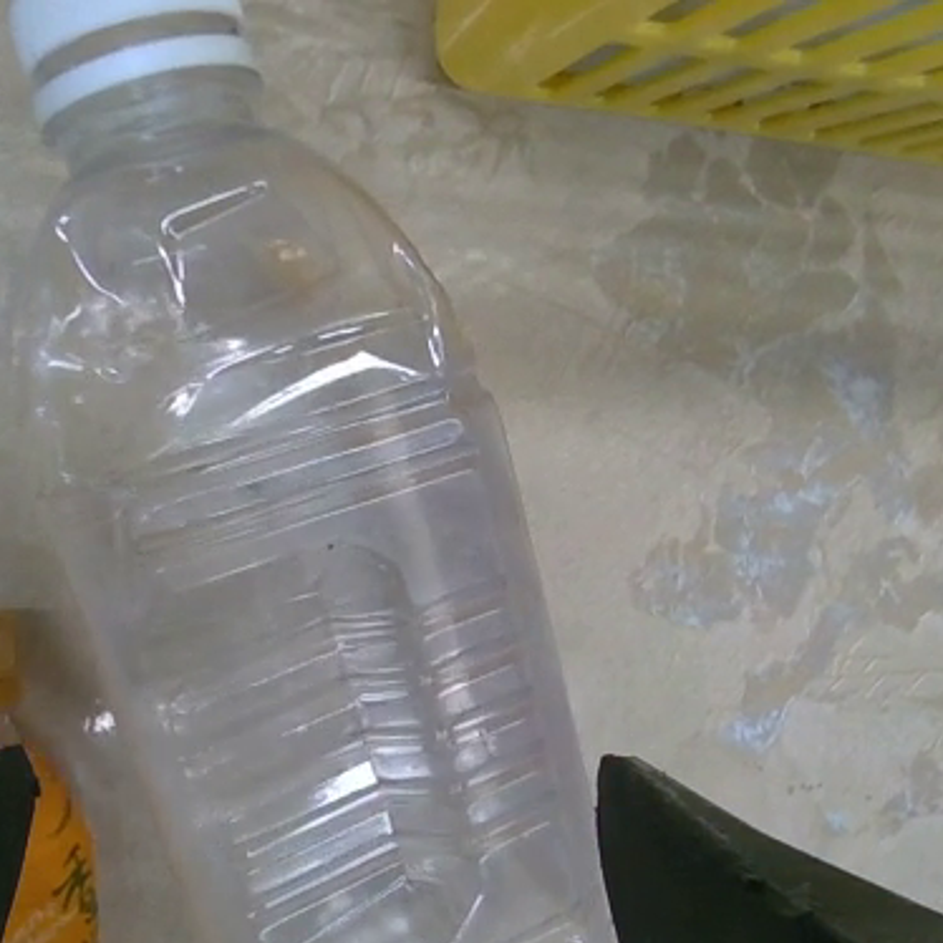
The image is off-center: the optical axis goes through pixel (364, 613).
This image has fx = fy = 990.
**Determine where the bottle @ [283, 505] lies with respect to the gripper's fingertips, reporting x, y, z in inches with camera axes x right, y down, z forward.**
(-0.2, -1.6, 0.4)

